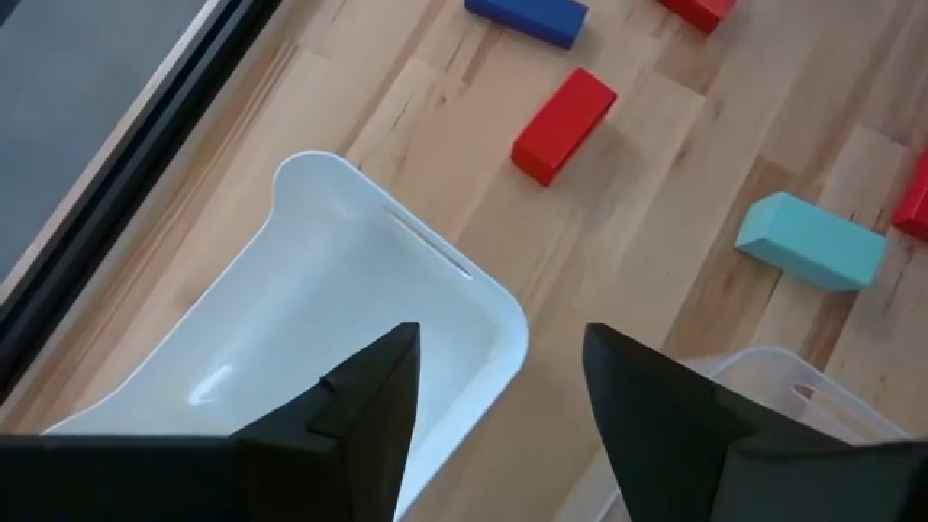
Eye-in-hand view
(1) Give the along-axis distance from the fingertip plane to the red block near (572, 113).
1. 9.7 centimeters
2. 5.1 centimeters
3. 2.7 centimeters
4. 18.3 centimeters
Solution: 4
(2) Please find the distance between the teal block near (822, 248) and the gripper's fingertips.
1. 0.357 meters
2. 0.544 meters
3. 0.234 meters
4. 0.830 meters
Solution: 3
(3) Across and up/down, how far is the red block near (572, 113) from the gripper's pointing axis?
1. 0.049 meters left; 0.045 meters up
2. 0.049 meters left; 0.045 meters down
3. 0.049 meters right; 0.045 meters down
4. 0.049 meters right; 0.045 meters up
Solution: 4
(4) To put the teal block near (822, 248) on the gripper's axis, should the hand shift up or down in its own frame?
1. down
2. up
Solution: 1
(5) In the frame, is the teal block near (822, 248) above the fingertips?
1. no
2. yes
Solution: 2
